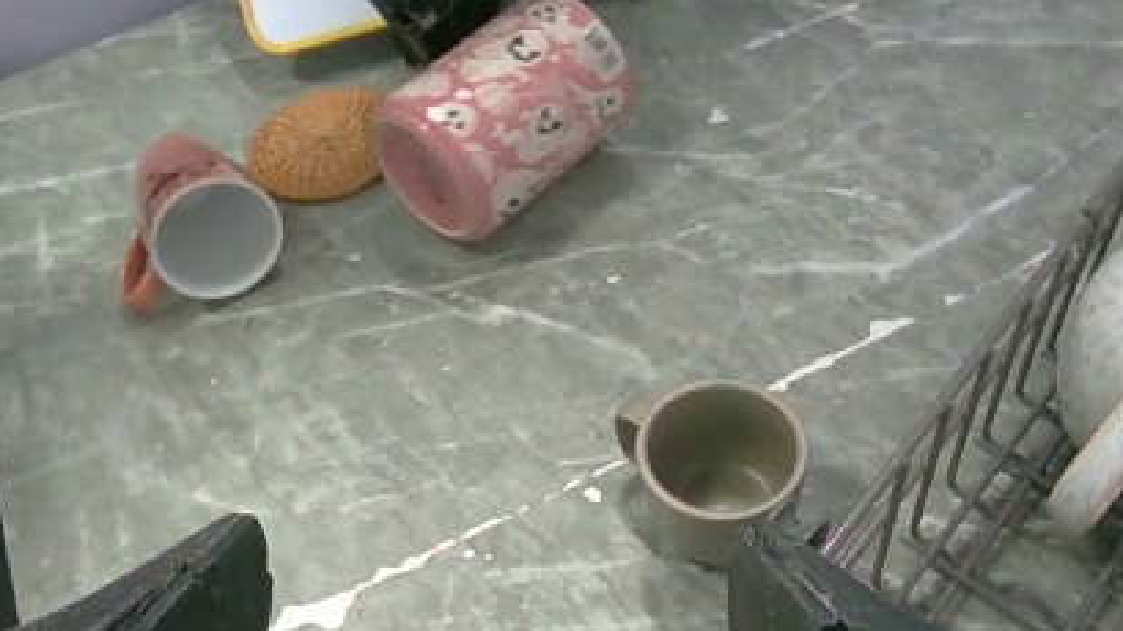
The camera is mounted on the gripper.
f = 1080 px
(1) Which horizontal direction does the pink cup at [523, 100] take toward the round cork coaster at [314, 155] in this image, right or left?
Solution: Left.
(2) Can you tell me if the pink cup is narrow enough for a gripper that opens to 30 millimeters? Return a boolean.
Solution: False
